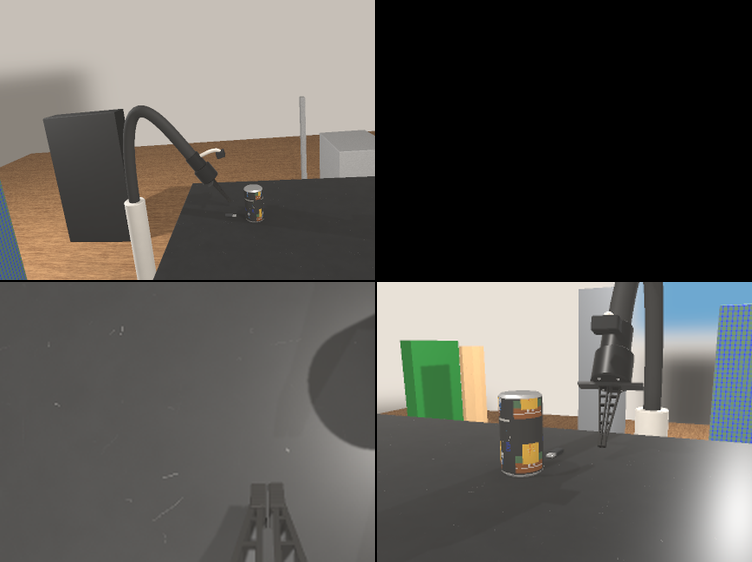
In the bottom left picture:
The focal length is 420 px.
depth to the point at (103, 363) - 0.24 metres
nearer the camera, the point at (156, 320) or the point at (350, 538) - the point at (350, 538)
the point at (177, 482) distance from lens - 0.21 metres
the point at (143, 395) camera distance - 0.23 metres
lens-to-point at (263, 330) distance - 0.23 metres
